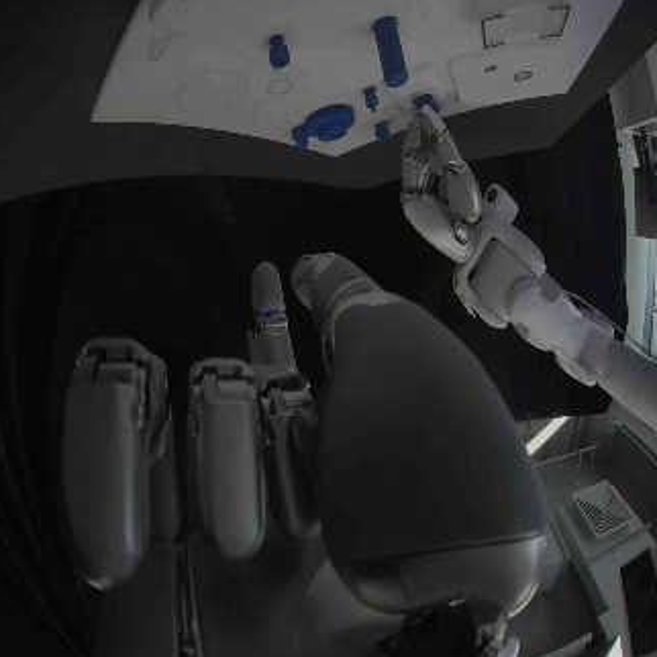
Less than 300 millimetres between the lens and the spot at <337, 70>? Write 1 for yes and 0 for no.
Answer:
1
how far away is the spot at <339, 68> from the camera in this shot
Answer:
approx. 206 millimetres
depth from camera for the spot at <186, 156>
Answer:
approx. 291 millimetres
Looking at this photo, what's the depth of the spot at <337, 54>?
Answer:
approx. 167 millimetres
does the camera sit more than 100 millimetres from the spot at <347, 88>
Write 1 for yes and 0 for no.
Answer:
1
What distance separates the spot at <298, 111> from the camera?
Answer:
approx. 269 millimetres
